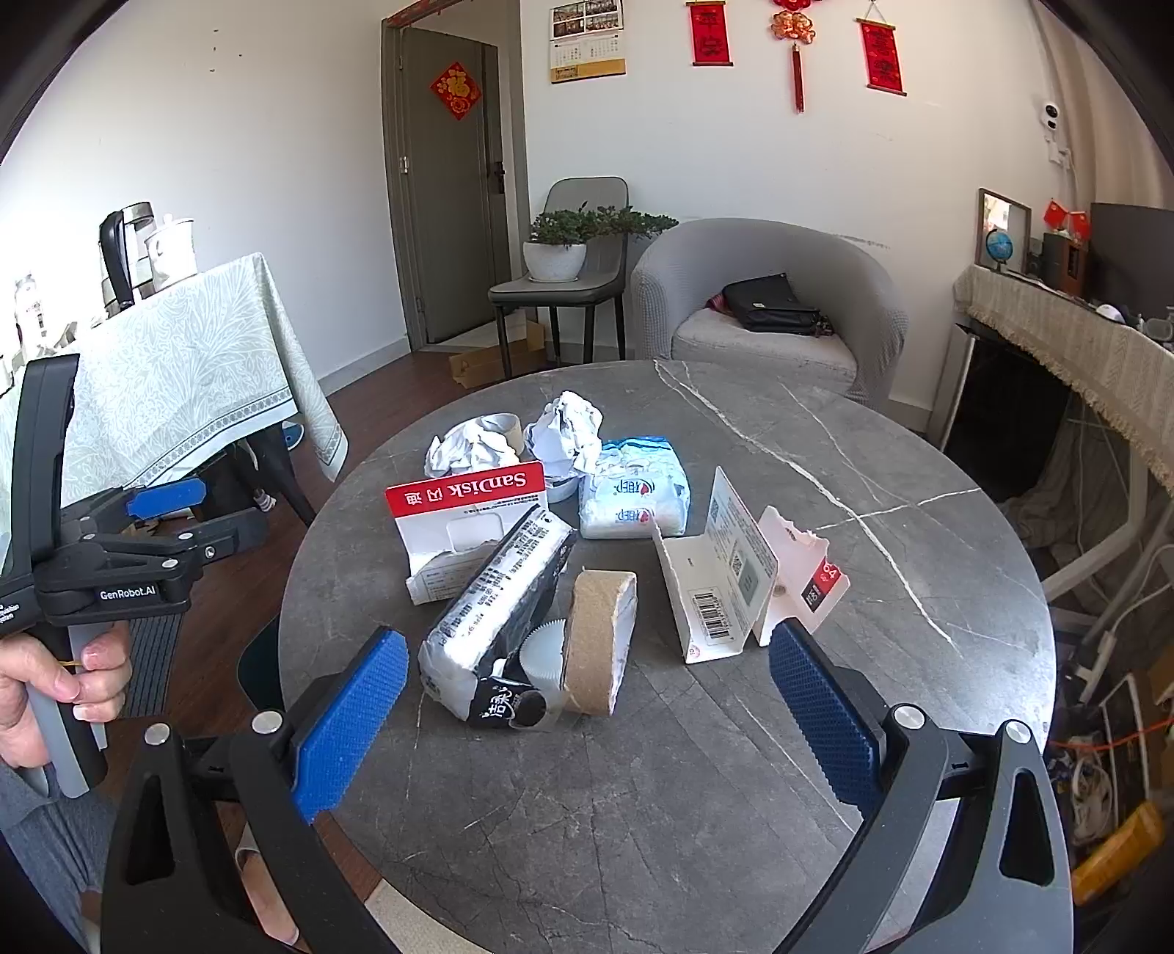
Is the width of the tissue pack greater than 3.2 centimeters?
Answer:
yes
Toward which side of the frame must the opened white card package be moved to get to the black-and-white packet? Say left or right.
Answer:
left
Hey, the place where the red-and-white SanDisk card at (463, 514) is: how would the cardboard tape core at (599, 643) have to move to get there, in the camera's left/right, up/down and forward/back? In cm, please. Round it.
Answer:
6 centimeters left / 4 centimeters up / 7 centimeters forward
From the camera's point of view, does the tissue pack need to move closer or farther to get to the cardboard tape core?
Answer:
closer
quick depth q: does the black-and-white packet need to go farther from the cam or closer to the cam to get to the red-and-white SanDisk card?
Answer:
farther
